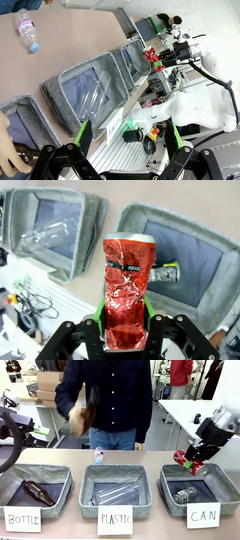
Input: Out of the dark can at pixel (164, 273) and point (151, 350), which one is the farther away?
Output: The dark can at pixel (164, 273).
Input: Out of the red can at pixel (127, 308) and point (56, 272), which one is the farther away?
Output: Point (56, 272).
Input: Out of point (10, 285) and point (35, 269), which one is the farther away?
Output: Point (10, 285).
